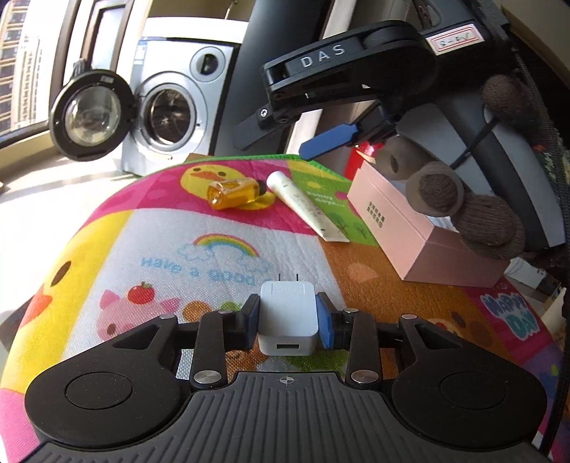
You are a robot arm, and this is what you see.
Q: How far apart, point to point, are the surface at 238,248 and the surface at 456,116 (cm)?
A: 19.2 cm
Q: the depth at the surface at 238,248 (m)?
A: 0.224 m
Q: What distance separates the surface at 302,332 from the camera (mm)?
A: 124 mm
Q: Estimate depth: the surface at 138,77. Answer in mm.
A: 1105 mm
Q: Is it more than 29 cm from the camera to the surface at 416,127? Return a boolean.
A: false
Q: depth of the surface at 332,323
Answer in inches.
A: 4.2 in
